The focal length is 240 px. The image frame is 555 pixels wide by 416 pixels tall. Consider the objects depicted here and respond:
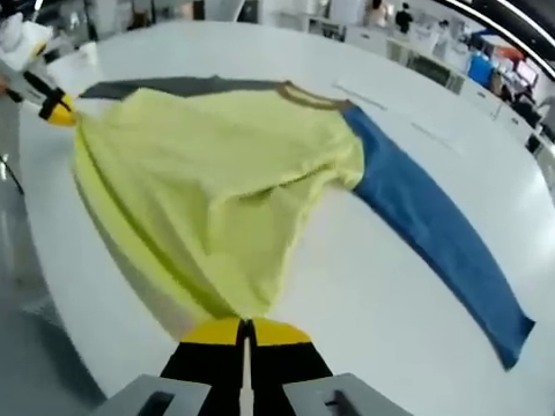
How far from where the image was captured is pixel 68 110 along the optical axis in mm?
236

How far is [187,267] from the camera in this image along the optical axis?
6.49 inches

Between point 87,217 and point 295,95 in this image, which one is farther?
point 295,95

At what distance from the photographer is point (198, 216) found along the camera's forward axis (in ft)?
0.64

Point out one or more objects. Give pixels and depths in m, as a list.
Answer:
- blue sleeve (437,234): 0.230 m

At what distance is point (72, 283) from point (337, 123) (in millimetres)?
385

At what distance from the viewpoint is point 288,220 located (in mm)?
206

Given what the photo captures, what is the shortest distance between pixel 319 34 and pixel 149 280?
400.2 centimetres

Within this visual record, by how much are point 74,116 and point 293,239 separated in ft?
1.13

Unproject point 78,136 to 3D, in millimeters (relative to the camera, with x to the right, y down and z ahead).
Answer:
(-258, -97, 234)

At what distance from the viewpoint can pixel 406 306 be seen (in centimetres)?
17.7

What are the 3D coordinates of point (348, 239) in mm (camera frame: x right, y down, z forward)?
(65, 28, 216)

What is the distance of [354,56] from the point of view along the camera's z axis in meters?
0.73

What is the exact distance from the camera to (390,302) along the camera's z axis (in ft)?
0.59

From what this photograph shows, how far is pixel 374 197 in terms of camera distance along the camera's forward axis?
0.25 meters

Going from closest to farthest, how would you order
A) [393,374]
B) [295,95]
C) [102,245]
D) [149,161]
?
[393,374] → [102,245] → [149,161] → [295,95]

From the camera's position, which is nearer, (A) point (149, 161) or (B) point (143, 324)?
(B) point (143, 324)

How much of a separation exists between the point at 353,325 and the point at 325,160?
0.564 feet
